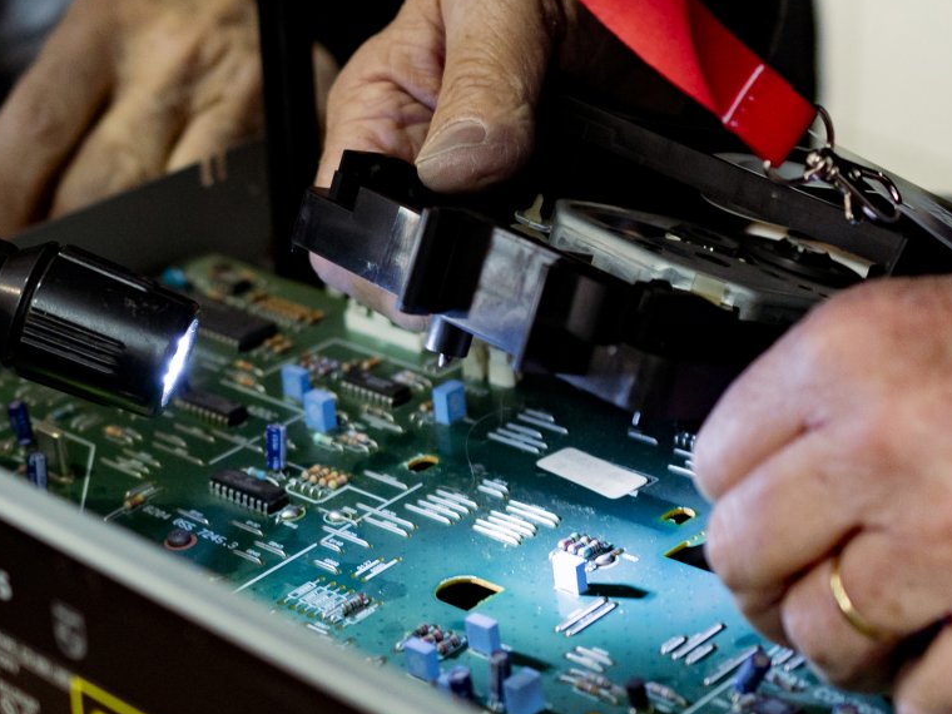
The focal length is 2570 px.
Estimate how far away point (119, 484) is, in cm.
67.1
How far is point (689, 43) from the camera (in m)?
0.641
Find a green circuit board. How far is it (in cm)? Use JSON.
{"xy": [436, 531], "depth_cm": 63.3}
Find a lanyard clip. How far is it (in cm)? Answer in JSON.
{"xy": [852, 181], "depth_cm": 62.0}
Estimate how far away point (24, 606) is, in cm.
52.0
